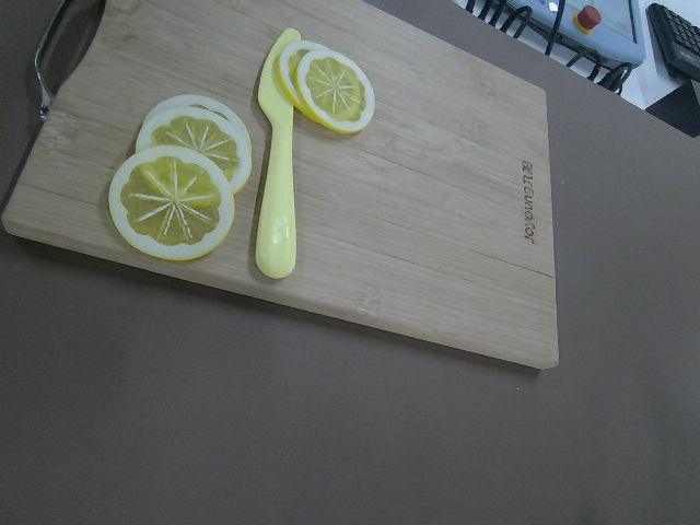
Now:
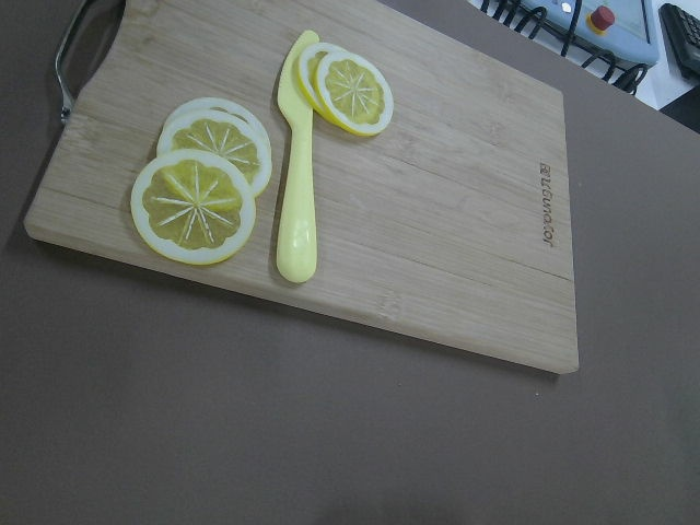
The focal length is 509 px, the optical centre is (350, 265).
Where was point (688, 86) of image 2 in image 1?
[674, 85]
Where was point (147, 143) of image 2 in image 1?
[126, 140]
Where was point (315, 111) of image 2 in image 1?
[296, 108]
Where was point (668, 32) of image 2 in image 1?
[655, 31]
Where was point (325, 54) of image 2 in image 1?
[306, 52]
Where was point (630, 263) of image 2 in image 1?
[612, 259]
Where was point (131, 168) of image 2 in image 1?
[110, 165]
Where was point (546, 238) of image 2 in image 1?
[527, 235]
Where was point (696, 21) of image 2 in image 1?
[683, 21]
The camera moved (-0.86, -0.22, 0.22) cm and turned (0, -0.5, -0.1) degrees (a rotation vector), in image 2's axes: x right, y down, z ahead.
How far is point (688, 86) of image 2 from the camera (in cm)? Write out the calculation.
Same point in image 1: (674, 85)
Lens distortion: small
With the camera's turn undone = (674, 85) rotated by (0, 0.5, 0.1) degrees = (681, 85)
Shift in x = 681 - 688 = -7 px, too small to triangulate
Depth ≈ 76.7 cm
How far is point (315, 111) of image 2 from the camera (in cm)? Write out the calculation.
Same point in image 1: (296, 108)
Lens distortion: small
With the camera's turn undone = (296, 108) rotated by (0, 0.5, 0.1) degrees = (301, 108)
Shift in x = 301 - 315 = -14 px
Pixels from centre = 301 - 350 = -49 px
Depth = (focal length · move right - pixels from centre · move ahead) / shift = (509 · (-0.86) - (-49) · 0.22) / (-14) = (-437.74 - (-10.78)) / (-14) = -426.96 / (-14) = 30.5 cm
